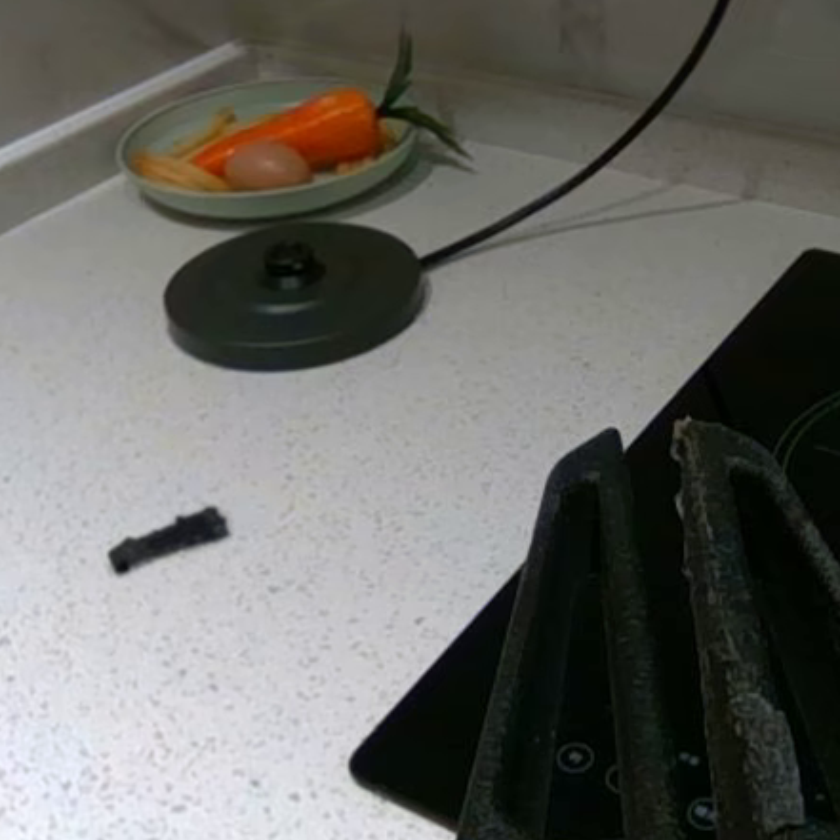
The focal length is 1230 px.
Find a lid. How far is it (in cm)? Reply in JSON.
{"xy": [294, 292], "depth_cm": 66.1}
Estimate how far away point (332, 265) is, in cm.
68.1
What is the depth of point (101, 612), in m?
0.499
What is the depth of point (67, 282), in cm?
71.3
